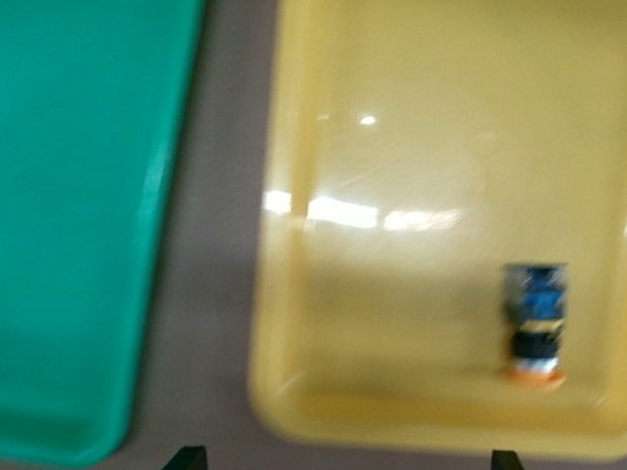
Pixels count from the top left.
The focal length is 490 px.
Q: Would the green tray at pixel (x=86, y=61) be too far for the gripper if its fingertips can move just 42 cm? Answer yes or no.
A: no
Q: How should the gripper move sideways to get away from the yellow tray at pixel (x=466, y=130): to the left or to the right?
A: left
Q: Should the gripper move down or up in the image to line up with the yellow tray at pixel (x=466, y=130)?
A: up
